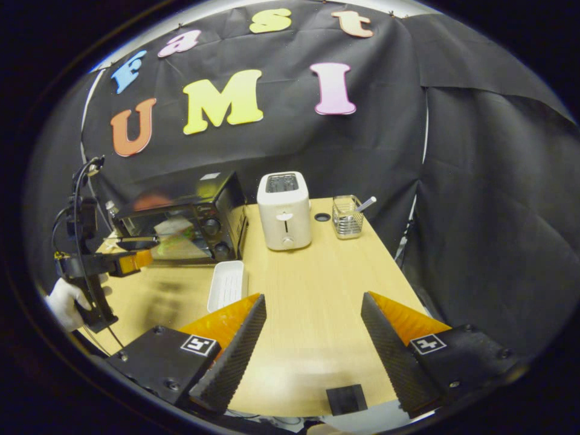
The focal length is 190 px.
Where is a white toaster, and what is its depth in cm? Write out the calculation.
Pixel: (283, 194)
Opposite edges: (259, 214), (310, 207)
Size in pixels = sqrt((310 - 259)^2 + (214 - 207)^2) = 51 px
Actual size: about 11.6 cm
Depth = focal length * actual size / size in pixels = 190 * 11.6 / 51 = 43.2 cm
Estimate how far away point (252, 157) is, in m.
0.688
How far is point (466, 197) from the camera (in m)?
0.518
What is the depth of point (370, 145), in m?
0.695
